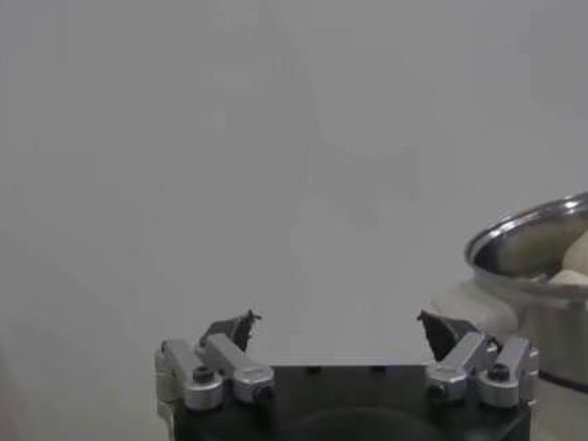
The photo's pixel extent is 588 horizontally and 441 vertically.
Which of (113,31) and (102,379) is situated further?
(102,379)

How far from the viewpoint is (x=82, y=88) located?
0.61 metres

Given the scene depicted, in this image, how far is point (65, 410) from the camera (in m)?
0.67

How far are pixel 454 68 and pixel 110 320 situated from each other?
606 mm

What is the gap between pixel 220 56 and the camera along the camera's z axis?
60.7 cm

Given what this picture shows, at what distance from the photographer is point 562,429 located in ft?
1.00

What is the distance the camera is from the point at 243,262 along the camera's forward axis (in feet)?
2.13

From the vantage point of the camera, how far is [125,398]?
67.1 centimetres

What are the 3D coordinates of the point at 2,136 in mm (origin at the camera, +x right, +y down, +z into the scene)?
(-389, -112, 609)

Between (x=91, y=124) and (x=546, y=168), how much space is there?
648mm

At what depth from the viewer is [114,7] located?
59.4 cm

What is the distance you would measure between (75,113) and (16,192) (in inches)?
5.28

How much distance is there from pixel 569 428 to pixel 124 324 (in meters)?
0.56

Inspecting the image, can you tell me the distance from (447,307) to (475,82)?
39.8cm

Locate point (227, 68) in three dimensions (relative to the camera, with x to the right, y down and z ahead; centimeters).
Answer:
(-9.0, -20.6, 60.9)

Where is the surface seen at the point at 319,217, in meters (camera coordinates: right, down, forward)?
(0.038, -0.004, 0.642)

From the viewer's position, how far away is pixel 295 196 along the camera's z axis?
2.088 ft

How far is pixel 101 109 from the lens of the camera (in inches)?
24.02

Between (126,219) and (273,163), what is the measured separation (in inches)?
8.59
